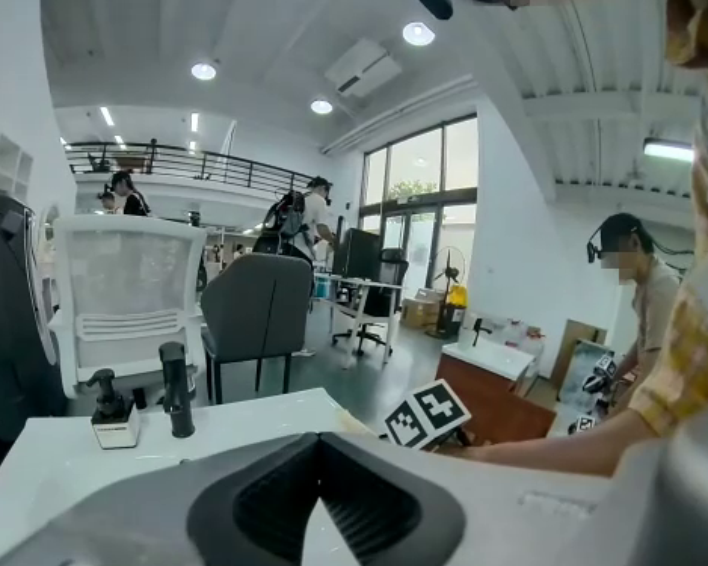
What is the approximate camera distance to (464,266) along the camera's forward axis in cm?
420.2

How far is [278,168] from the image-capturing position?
555.5 centimetres

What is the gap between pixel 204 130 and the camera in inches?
175.56

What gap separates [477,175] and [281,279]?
4315 mm

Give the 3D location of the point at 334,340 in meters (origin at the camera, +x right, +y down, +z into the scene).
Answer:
(-0.207, 0.631, 2.435)

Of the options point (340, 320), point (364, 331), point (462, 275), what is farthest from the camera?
point (462, 275)

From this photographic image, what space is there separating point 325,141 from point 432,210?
12.856ft

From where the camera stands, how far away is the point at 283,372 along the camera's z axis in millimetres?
1565

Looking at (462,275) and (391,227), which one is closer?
(462,275)

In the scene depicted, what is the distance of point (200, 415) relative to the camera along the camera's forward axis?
1.126 feet

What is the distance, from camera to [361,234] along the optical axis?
217.1 centimetres

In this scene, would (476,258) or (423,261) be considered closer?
(476,258)

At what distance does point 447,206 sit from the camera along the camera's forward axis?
4.509 metres

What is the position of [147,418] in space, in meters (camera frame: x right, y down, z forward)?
(-0.397, 0.258, 0.278)

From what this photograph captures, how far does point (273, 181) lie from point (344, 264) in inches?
192.23

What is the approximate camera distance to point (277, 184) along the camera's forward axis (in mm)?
5737

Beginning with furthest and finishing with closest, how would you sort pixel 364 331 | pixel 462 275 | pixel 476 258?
pixel 462 275, pixel 476 258, pixel 364 331

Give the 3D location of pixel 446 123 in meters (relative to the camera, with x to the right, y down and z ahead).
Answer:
(2.039, -3.421, 4.417)

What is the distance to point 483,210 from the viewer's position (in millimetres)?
3673

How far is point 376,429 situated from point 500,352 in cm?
88.0

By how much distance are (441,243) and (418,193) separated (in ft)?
4.043

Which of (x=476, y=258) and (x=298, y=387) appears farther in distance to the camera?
(x=476, y=258)

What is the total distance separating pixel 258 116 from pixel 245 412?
689.6 cm
